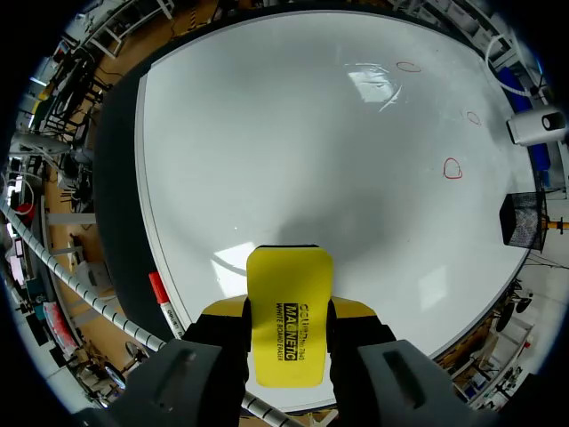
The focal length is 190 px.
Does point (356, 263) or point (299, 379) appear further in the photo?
point (356, 263)

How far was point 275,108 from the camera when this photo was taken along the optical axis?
0.163 m

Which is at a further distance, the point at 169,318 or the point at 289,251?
the point at 169,318

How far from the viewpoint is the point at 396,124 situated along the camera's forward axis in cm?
16.0

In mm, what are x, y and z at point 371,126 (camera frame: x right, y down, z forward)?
(83, -92, 161)

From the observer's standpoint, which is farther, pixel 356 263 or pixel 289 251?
pixel 356 263

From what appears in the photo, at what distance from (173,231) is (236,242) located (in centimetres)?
7.0

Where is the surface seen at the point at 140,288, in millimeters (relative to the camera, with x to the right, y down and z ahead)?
(-184, 88, 167)

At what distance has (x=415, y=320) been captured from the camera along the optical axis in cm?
16.2

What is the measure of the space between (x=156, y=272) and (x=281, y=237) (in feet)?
0.490

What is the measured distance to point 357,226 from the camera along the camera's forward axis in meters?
0.162

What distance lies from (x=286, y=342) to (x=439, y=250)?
18.9cm

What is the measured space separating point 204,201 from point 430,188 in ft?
0.769

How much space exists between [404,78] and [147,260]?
38.8 cm

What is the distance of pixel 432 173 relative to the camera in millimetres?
160

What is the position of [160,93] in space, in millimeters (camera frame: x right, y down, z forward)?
(-173, -167, 165)

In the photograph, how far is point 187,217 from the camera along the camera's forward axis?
165 millimetres

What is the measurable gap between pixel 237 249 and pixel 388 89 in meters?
0.242

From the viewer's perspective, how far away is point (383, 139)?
16.1 centimetres

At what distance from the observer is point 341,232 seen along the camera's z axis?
0.162 m

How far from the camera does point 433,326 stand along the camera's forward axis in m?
0.161
